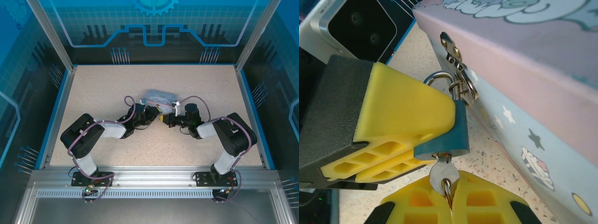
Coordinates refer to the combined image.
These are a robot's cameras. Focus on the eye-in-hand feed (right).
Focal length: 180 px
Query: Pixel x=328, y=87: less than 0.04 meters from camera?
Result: No.
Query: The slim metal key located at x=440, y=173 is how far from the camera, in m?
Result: It's 0.077 meters away.
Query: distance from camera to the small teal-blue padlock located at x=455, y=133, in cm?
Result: 7.8 centimeters.
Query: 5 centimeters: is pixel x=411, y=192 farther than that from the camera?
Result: Yes.
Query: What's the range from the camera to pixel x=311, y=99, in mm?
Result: Roughly 83 millimeters from the viewpoint.
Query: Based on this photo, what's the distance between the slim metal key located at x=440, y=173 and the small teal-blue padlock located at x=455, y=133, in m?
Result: Around 0.018 meters.
